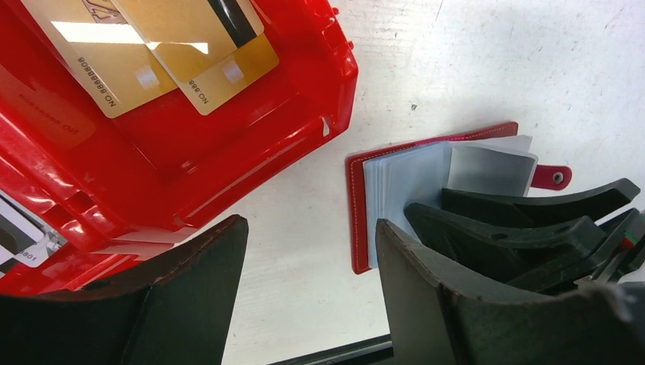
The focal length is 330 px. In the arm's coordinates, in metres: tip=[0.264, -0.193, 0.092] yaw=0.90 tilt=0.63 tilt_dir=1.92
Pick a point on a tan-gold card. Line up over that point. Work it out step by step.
Tan-gold card: at (115, 68)
Where the gripper would land: (270, 170)
Offset right in the picture: about -0.078 m
Offset up in the picture: about 0.066 m
Picture right, in the arm's axes = (cos(yaw), sin(yaw)) = (cos(0.90), sin(0.90)) = (0.622, 0.783)
Picture up, in the arm's axes = (-sin(yaw), cos(yaw)) = (-0.783, 0.622)
Move = offset right * picture right + offset up * picture up = -0.078 * (0.622, 0.783) + 0.066 * (-0.783, 0.622) = (-0.100, -0.020) m
Target = tip + move = (0.264, -0.193) + (-0.100, -0.020) = (0.164, -0.213) m
Length of the move = sqrt((-0.100)^2 + (-0.020)^2) = 0.102 m
Lined up already (within 0.02 m)? 0.102 >= 0.02, so no
